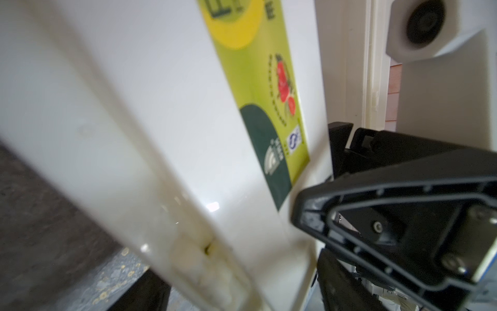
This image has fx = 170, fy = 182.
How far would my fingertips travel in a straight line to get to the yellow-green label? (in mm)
98mm
